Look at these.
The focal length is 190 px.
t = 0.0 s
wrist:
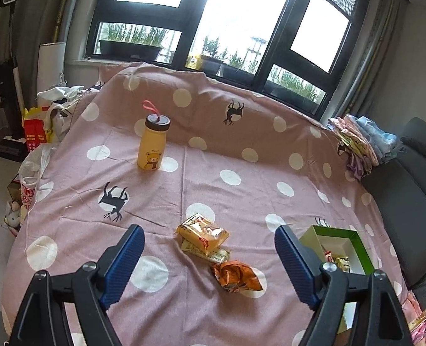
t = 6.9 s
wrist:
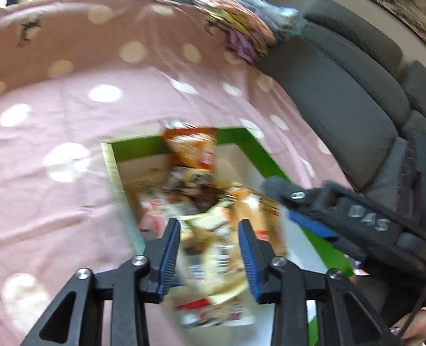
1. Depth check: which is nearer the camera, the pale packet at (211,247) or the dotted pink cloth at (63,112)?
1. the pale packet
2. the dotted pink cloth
1
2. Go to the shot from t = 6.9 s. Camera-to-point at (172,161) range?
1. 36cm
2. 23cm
2
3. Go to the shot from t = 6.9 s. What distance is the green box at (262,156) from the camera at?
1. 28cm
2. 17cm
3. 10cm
1
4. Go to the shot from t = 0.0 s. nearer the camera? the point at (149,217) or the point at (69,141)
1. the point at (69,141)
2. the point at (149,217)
2
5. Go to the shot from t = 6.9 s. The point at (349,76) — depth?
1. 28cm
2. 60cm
2
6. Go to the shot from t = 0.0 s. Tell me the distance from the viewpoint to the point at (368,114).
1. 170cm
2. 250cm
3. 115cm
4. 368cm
3
